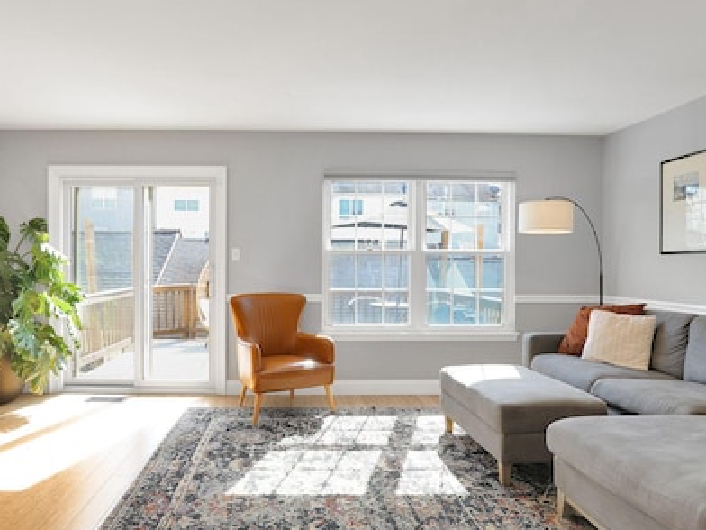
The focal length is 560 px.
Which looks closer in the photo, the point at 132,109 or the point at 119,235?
the point at 132,109

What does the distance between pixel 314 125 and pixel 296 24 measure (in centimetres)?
199

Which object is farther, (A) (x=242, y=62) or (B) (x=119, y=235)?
(B) (x=119, y=235)

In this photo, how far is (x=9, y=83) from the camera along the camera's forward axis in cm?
359

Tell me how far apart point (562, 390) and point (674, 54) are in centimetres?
201

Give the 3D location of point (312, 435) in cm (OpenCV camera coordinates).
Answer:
(-29, 116, 379)

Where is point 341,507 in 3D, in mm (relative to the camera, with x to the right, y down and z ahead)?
(-64, 1170, 2686)

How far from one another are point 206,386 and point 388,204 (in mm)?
2350

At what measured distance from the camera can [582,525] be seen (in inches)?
103

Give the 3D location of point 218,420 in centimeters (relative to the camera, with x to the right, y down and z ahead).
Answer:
(-101, 117, 411)

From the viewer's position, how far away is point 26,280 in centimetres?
421

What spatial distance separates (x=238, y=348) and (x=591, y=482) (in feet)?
9.25

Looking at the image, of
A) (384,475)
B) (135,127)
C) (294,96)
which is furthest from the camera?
(135,127)

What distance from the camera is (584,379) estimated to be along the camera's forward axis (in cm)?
365

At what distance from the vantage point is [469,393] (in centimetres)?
345

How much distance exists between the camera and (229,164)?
4.96 m

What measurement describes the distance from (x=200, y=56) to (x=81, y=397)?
3.18m

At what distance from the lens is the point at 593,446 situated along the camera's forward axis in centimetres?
233

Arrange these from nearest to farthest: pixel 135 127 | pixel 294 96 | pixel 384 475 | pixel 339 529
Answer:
pixel 339 529
pixel 384 475
pixel 294 96
pixel 135 127

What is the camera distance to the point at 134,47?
9.98 feet

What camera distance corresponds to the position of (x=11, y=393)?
4425 millimetres

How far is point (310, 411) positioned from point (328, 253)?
1.45 meters

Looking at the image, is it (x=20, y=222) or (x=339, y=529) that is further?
(x=20, y=222)
